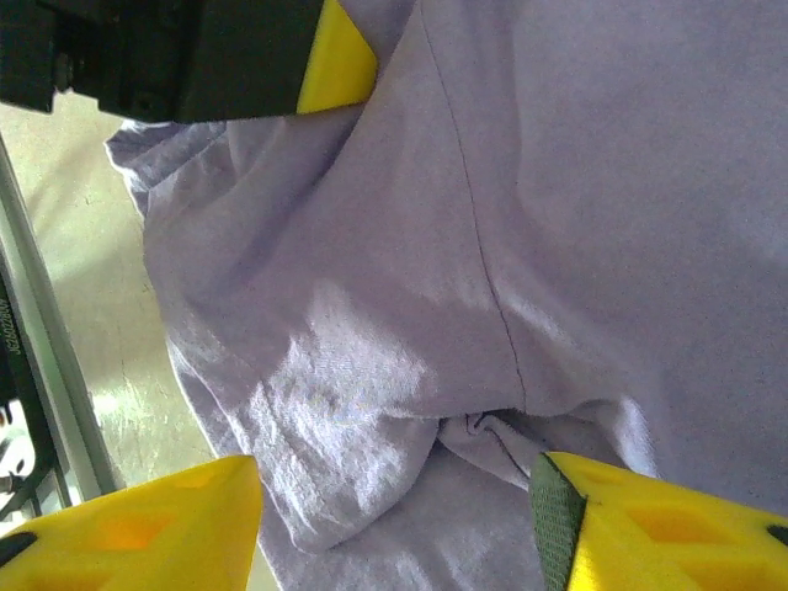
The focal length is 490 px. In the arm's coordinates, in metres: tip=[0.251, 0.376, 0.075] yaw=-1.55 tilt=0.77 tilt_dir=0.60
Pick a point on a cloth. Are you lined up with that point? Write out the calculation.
Cloth: at (501, 261)
Spot straight below the gripper: (488, 443)
Error right in the picture ≈ 0.009 m
Error up in the picture ≈ 0.053 m
Picture right, in the arm's axes = (cos(yaw), sin(yaw)) = (cos(-1.55), sin(-1.55)) = (0.021, -1.000)
Picture up, in the arm's axes = (-sin(yaw), cos(yaw)) = (1.000, 0.021)
Move = error right * picture right + error up * picture up = 0.009 * (0.021, -1.000) + 0.053 * (1.000, 0.021) = (0.053, -0.008) m
Goal = tip + move = (0.251, 0.376) + (0.053, -0.008) = (0.304, 0.368) m
Length of the move = sqrt(0.053^2 + (-0.008)^2) = 0.054 m
Lined up (within 0.02 m)? 0.054 >= 0.02, so no
